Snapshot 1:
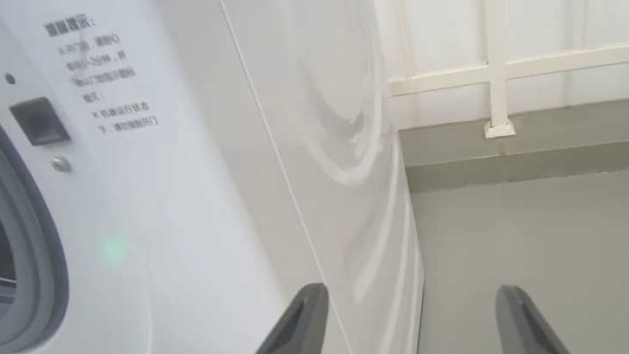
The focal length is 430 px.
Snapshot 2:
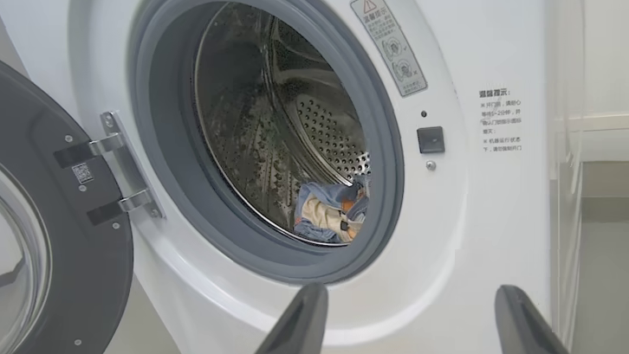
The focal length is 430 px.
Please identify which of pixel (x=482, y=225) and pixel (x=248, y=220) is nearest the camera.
pixel (x=482, y=225)
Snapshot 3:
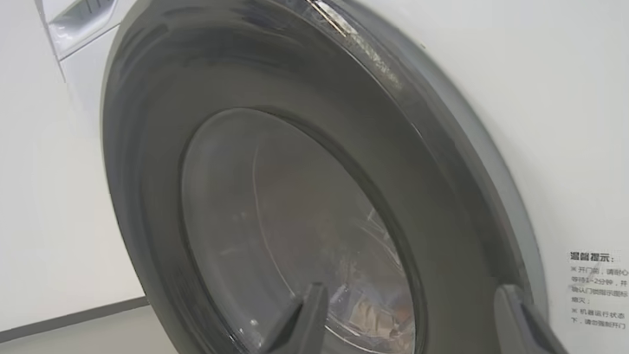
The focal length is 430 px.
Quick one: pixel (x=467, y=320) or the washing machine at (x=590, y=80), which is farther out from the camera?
pixel (x=467, y=320)
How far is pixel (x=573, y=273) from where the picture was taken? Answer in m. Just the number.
0.202
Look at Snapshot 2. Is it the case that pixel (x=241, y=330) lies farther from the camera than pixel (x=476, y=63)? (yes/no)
yes
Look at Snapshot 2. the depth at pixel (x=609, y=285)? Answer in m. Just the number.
0.692
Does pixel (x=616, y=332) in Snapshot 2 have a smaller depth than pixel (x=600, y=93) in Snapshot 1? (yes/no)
yes
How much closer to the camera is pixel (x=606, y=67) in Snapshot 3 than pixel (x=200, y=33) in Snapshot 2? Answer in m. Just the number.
0.331
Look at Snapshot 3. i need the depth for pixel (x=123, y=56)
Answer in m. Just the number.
0.388
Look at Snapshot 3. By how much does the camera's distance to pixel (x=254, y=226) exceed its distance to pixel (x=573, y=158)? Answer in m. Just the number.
0.286
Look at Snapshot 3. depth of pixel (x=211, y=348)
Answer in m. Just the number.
0.480
